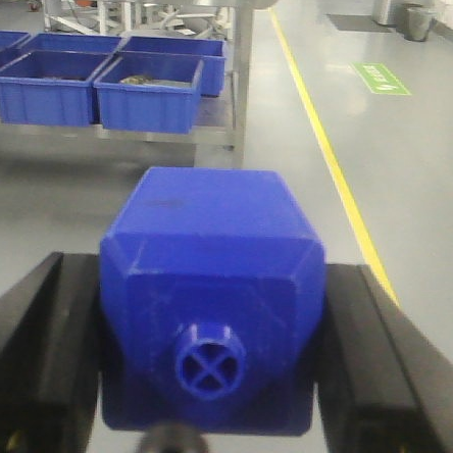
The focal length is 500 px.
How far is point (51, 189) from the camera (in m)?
2.155
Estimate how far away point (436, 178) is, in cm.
238.7
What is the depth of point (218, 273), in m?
0.088
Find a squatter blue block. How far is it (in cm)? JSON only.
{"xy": [210, 259], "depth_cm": 9.1}
